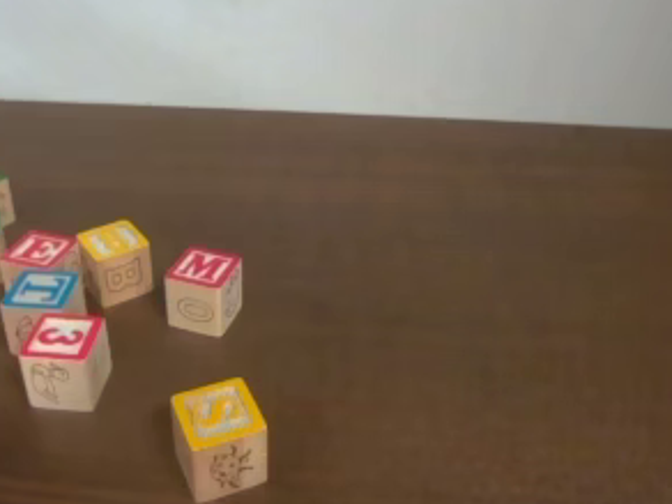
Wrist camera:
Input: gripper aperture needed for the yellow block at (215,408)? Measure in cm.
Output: 2.9 centimeters
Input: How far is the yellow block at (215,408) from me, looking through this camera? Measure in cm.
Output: 29.5 centimeters
